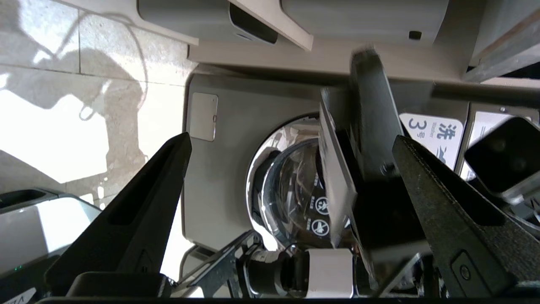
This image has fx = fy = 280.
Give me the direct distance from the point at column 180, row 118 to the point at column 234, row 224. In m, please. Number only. 0.44
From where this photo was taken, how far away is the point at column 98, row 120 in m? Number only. 0.75
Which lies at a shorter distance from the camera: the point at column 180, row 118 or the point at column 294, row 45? point at column 294, row 45
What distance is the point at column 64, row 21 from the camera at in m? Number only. 0.64
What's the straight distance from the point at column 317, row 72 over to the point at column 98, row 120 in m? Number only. 0.62
